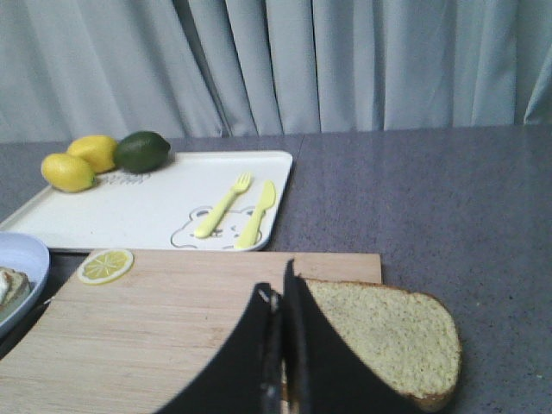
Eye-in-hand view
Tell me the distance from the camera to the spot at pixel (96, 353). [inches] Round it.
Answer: 15 inches
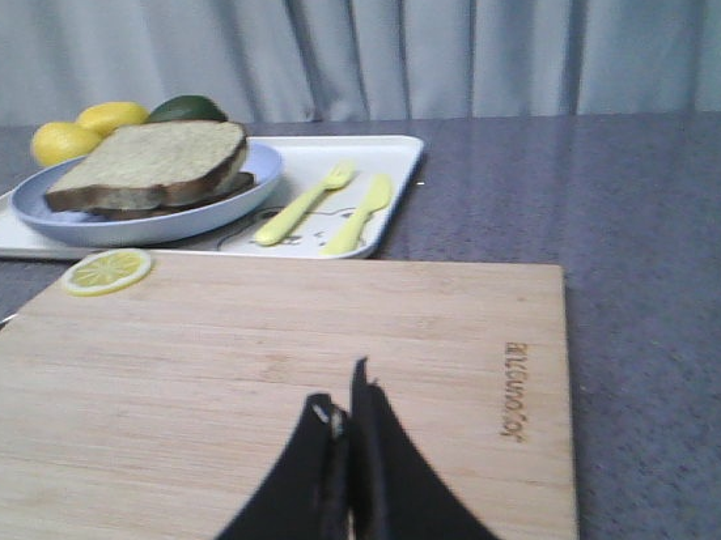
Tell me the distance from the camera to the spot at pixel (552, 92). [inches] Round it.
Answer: 28 inches
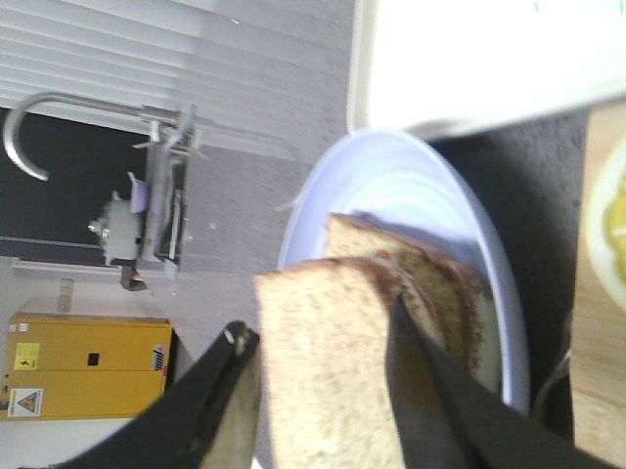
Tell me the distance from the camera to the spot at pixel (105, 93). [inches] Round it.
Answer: 60 inches
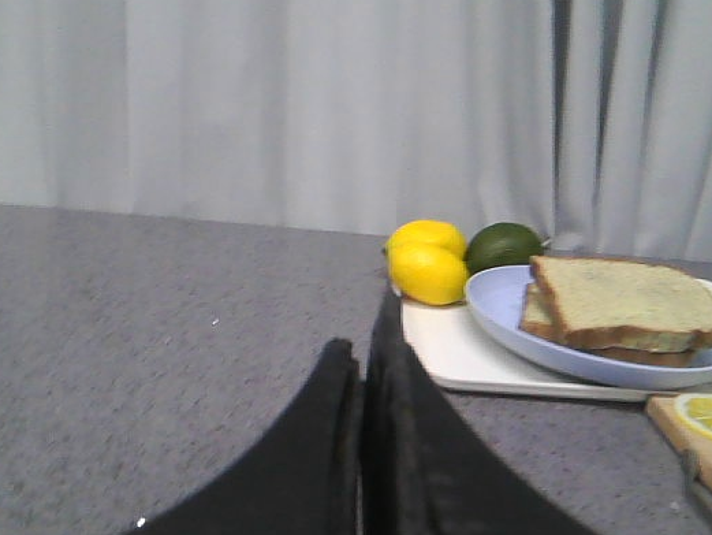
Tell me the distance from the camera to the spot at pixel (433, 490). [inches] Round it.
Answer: 3 inches
